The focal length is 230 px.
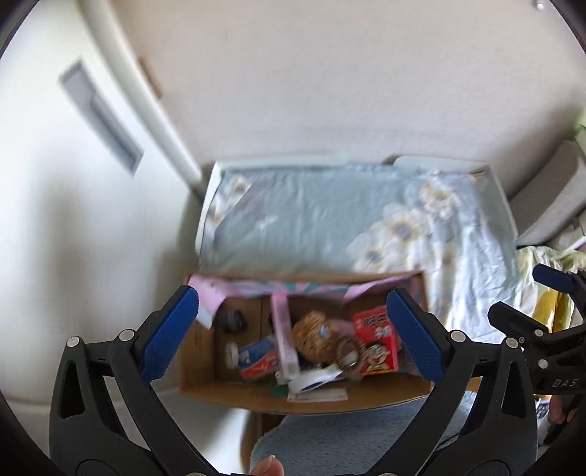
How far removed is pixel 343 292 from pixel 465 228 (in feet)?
1.001

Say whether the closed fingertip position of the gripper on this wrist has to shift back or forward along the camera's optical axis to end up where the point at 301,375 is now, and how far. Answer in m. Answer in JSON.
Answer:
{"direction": "forward", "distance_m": 0.139}

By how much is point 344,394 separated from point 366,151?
0.437 m

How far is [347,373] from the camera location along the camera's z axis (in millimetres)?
269

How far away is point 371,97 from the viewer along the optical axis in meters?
0.299

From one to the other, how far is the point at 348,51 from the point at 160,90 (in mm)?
290

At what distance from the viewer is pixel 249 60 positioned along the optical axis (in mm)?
235

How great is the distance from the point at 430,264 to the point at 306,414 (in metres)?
0.314

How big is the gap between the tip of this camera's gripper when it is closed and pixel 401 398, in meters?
0.234

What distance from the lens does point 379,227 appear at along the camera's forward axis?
1.295 ft

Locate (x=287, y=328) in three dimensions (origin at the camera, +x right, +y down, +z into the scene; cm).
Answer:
(-0.7, 13.6, 32.5)

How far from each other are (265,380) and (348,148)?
1.480 ft

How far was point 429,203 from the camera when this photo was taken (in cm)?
40.0

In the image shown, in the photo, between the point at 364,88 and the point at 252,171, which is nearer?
the point at 364,88

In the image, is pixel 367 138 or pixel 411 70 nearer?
pixel 411 70

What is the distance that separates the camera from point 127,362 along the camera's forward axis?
5.2 centimetres

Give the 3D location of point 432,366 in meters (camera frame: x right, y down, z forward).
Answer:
(0.051, 0.047, 0.061)

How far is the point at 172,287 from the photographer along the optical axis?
0.394 meters

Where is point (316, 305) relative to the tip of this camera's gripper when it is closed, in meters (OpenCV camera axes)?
(0.041, 0.074, 0.224)

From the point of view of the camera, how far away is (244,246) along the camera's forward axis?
414 mm

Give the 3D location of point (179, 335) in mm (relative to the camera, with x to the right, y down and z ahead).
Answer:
(-51, 44, 86)

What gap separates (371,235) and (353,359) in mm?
221

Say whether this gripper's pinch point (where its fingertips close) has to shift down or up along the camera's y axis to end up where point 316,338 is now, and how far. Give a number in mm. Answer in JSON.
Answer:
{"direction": "down", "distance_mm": 102}

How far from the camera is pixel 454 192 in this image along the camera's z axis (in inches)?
15.72
